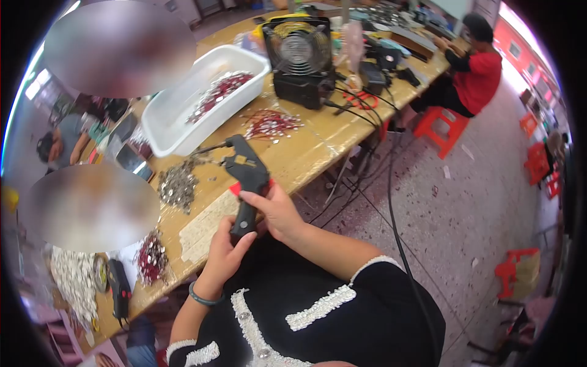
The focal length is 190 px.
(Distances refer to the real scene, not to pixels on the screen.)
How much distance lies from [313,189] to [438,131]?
1.325 m

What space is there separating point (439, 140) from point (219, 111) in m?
1.737

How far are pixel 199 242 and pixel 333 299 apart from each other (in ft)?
1.031

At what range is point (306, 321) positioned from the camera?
18.8 centimetres

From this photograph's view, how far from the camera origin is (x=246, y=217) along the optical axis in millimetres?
318

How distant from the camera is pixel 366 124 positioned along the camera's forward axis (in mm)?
433

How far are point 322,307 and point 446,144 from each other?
70.77 inches

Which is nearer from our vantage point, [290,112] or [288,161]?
[288,161]

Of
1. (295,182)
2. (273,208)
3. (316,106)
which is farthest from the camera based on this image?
(316,106)

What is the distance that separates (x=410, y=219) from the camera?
1.079 metres

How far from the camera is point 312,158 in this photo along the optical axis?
41.3 centimetres

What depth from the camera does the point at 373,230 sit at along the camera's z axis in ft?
3.569

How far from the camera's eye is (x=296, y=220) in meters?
0.317

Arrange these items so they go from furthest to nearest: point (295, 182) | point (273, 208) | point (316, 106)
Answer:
point (316, 106), point (295, 182), point (273, 208)

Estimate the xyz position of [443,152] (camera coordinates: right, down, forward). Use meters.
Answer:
(1.347, -0.344, 1.223)

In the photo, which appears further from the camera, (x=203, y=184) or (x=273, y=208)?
(x=203, y=184)

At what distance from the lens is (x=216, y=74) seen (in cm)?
52.7

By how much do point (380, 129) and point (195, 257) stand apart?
1325 millimetres

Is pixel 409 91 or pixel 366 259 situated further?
pixel 409 91

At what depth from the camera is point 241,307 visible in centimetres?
23.6

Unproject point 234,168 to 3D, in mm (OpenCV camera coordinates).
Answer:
(-100, -41, 325)

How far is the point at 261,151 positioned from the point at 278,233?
0.202 metres

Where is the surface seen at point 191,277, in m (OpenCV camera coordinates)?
(-0.227, 0.197, 0.354)
